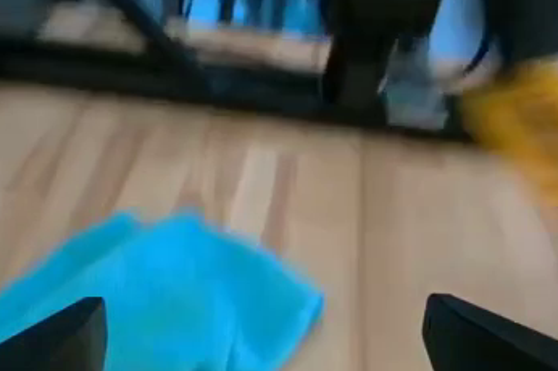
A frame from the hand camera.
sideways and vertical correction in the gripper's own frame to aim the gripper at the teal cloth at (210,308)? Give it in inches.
0.8 in to the left, 3.1 in down
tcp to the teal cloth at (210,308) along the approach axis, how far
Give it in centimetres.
15.3 cm
